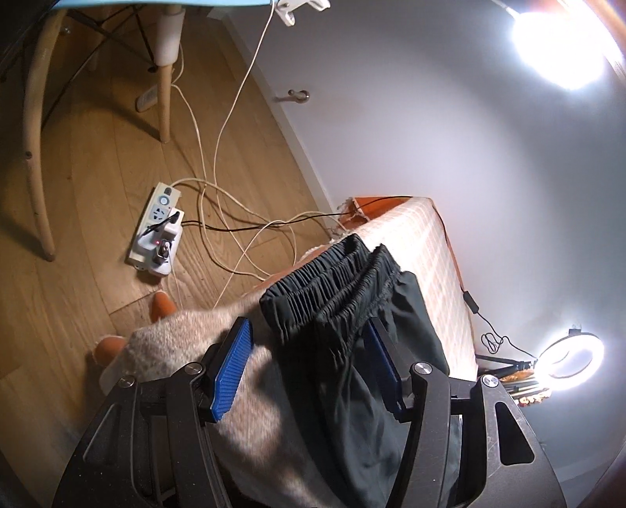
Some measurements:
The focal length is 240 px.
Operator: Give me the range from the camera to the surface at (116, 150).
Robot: about 342mm
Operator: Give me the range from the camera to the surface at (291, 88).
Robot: about 667mm
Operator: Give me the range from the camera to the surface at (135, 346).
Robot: about 81mm
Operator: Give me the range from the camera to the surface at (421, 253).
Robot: about 295mm
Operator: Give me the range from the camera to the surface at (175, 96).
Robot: about 460mm
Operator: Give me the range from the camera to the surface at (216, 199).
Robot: about 510mm
